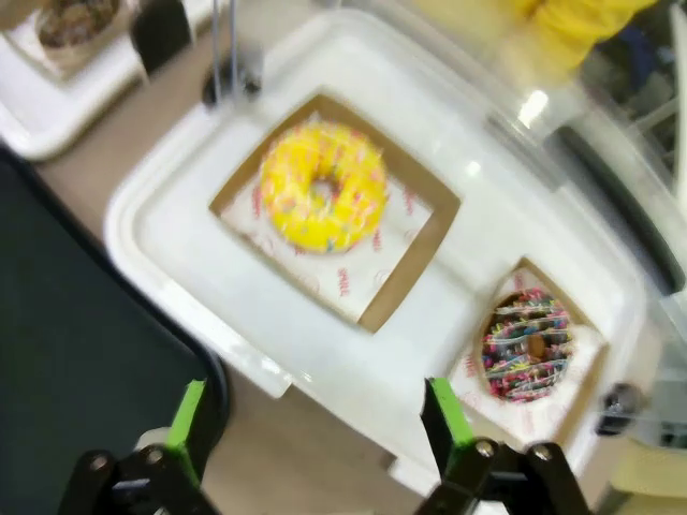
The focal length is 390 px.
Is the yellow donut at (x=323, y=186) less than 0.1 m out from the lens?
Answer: No.
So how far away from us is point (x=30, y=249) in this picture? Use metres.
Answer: 0.242
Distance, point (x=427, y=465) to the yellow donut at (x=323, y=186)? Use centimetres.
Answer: 23.3
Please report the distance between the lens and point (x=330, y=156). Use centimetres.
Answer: 26.6
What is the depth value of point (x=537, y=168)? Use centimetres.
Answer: 33.6
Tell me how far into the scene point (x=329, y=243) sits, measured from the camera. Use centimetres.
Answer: 26.1
